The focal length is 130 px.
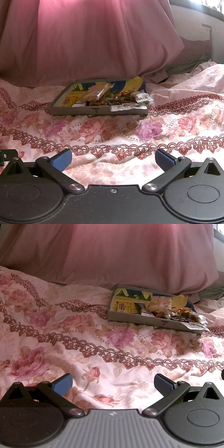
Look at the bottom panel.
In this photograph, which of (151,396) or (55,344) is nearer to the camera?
(151,396)

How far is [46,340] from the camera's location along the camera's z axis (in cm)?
33.4

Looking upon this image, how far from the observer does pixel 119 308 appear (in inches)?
18.19

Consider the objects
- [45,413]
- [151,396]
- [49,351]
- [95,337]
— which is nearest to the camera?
[45,413]

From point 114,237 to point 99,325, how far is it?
21.79 inches

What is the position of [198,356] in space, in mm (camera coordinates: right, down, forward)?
(254, 57, 309)

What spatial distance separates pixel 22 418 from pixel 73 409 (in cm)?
3.0

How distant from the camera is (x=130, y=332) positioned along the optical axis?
37.2cm

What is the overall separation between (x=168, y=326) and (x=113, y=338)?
7.61 inches

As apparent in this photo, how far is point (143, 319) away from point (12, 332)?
44.1 cm

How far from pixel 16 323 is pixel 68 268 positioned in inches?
19.44

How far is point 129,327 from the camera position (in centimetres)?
39.6

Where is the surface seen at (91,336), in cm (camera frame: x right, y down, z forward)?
(-5.7, 0.1, 34.5)

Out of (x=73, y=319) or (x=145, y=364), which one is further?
(x=73, y=319)

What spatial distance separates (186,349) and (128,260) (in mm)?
568

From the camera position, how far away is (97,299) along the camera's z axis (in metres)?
0.49

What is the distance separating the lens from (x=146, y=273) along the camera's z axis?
2.078ft

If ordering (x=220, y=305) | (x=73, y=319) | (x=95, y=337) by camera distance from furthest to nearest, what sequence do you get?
(x=220, y=305) → (x=73, y=319) → (x=95, y=337)

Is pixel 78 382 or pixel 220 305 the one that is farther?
pixel 220 305

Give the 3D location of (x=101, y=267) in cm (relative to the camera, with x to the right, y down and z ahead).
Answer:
(-6.4, -40.0, 67.1)

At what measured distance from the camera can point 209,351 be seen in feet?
1.07

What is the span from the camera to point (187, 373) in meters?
0.26

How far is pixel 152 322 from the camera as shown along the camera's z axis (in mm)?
395
